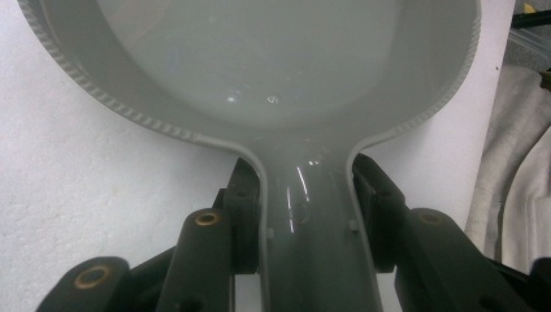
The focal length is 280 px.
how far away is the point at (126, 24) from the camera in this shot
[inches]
approximately 4.7 inches
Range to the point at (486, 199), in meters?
approximately 0.254 meters
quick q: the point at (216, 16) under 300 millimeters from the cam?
yep
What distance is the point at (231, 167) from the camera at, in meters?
approximately 0.095 meters
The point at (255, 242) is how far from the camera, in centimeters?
approximately 7.6 centimeters
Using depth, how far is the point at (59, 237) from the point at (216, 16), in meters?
approximately 0.116 meters
